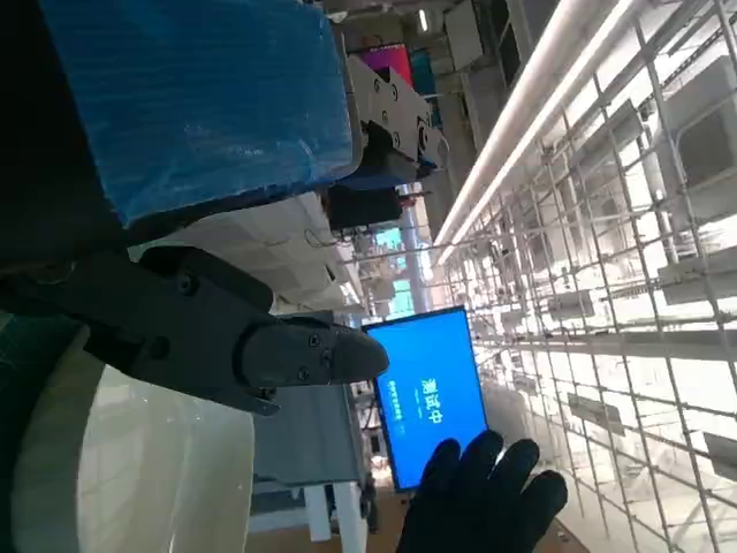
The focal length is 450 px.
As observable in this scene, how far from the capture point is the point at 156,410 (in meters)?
0.370

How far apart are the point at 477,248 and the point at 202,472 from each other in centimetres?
575.4

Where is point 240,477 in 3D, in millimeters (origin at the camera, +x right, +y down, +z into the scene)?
(-118, 185, 419)

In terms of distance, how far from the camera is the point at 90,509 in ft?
0.893

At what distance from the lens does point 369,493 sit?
1.501 metres

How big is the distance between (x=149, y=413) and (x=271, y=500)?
1.326 m

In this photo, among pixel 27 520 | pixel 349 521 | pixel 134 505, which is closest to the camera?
pixel 27 520

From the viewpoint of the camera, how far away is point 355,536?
128.6 centimetres

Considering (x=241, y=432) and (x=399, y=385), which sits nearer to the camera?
(x=241, y=432)

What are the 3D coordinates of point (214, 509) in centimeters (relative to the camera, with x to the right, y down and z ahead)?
(-13.5, 20.4, 39.6)

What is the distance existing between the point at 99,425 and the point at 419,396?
4.178ft

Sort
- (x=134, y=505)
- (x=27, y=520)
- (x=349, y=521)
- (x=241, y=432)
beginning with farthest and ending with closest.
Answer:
(x=349, y=521) → (x=241, y=432) → (x=134, y=505) → (x=27, y=520)

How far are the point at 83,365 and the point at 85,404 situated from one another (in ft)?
0.103

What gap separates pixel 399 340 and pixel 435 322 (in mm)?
137

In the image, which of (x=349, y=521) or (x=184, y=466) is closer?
(x=184, y=466)

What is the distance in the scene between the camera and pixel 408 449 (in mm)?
1469

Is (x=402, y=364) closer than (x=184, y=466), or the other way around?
(x=184, y=466)

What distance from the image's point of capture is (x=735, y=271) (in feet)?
9.215

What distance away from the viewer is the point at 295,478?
1268 millimetres

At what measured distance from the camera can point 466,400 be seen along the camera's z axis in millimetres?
1483

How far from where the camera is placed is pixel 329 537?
1324 millimetres

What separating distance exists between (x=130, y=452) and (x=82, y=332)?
0.332 feet

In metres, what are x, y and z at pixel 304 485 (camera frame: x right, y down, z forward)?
(-0.177, 0.584, 1.275)
